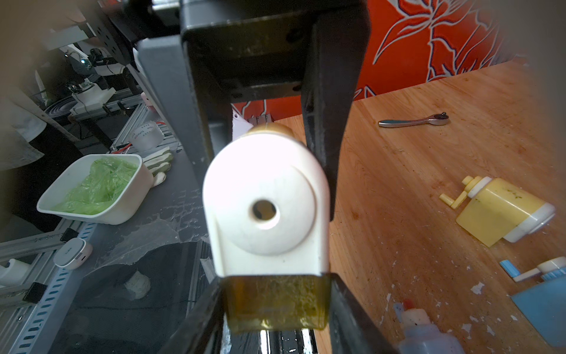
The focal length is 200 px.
Need depth of the small yellow sharpener located at (504, 211) from the camera. Round it. -> About 0.26 m.
